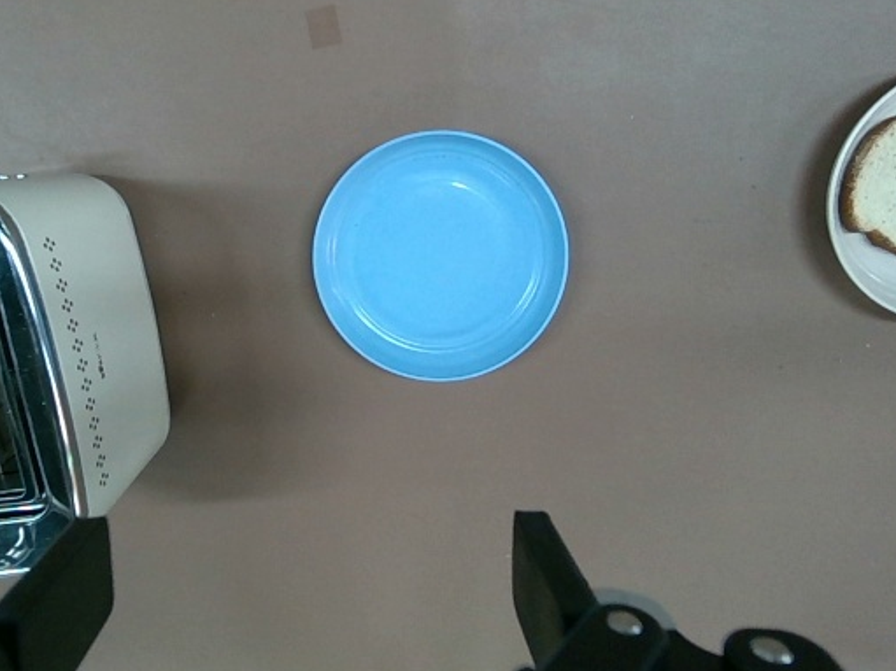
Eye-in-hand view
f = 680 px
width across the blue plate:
19.7 centimetres
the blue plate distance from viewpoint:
54.4 centimetres
